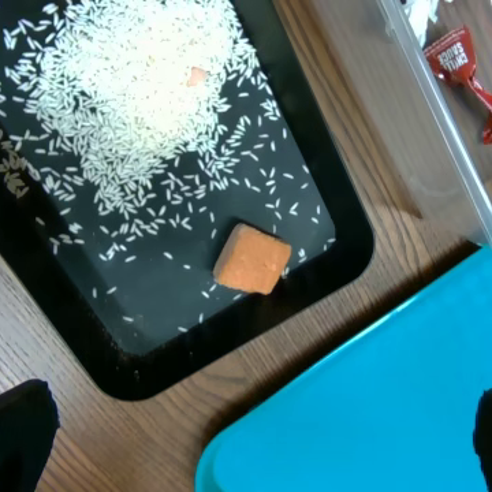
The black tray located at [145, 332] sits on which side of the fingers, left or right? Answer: I'm going with left.
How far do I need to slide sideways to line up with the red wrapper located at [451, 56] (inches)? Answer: Best guess: 4.6 in right.
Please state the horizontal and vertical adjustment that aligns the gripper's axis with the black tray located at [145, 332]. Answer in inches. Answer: Shift 3.1 in left and 4.2 in down.
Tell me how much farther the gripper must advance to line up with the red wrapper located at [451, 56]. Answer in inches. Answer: Close to 9.1 in.
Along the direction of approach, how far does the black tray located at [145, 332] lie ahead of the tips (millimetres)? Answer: It's 166 mm.
